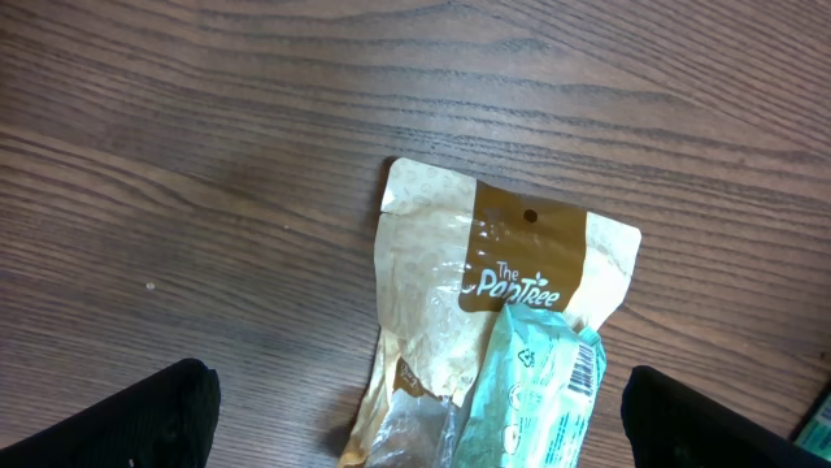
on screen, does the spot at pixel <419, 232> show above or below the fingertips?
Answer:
Above
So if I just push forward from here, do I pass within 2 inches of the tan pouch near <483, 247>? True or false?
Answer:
True
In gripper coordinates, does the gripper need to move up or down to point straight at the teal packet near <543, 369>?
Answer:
Down
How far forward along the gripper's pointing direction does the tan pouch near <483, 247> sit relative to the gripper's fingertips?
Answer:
10.7 centimetres
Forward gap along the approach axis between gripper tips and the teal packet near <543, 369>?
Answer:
8.1 centimetres
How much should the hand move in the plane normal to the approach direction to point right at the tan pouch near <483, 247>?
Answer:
Right: 3.2 centimetres, down: 2.1 centimetres
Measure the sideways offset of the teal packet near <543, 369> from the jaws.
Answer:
Right: 6.1 centimetres
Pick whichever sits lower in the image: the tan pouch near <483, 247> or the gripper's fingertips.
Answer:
The gripper's fingertips
